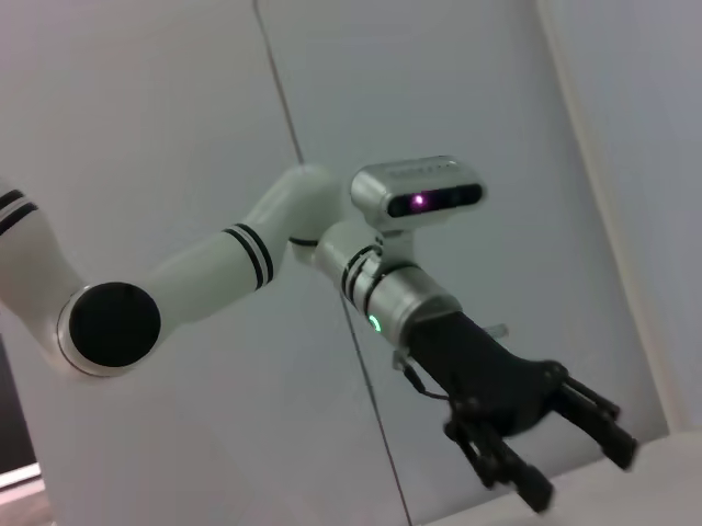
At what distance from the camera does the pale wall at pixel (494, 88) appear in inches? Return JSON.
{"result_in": 34.9}

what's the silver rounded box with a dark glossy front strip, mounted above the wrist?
It's a camera module.

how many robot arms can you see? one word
One

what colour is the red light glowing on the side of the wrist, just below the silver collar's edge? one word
Green

